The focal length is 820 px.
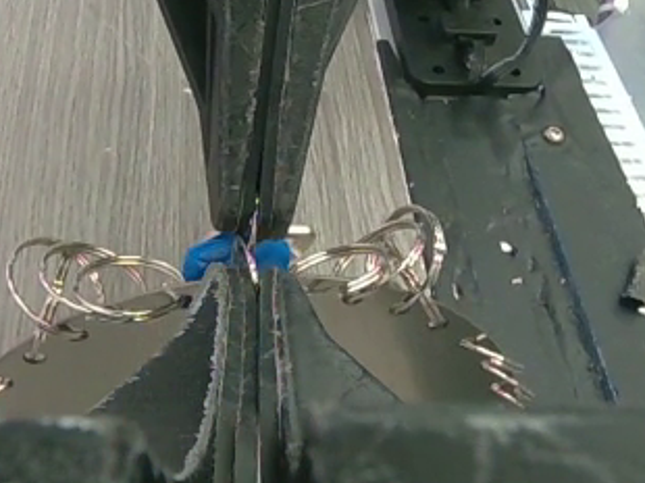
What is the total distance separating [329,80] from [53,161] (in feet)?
0.460

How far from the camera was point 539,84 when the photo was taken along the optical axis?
415mm

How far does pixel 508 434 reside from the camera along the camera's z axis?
35mm

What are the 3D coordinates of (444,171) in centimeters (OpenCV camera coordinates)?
(5.5, -3.2, 37.6)

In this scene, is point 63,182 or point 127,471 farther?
point 63,182

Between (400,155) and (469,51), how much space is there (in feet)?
0.249

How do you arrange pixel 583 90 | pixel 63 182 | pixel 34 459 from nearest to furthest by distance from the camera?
pixel 34 459 → pixel 63 182 → pixel 583 90

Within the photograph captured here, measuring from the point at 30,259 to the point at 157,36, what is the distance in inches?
5.71

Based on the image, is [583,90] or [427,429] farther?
[583,90]

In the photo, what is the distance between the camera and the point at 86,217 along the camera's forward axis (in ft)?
1.088

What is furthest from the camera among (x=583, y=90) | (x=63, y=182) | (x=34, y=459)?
(x=583, y=90)

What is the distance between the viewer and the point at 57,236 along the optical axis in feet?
1.062

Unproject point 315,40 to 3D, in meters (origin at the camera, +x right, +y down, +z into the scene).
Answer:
(-0.001, -0.034, 0.135)

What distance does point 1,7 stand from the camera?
402 mm

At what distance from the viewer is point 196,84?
6.46 inches

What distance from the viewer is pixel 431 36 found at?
16.49 inches

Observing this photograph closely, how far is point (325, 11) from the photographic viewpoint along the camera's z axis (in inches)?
5.27

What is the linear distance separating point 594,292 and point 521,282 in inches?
1.17

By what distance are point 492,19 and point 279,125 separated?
1.066 feet

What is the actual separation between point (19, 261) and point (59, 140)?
0.066m

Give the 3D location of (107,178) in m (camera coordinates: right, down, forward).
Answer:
(-0.093, -0.027, 0.346)

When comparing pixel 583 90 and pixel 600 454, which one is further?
pixel 583 90

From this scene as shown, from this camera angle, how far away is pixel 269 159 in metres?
0.141
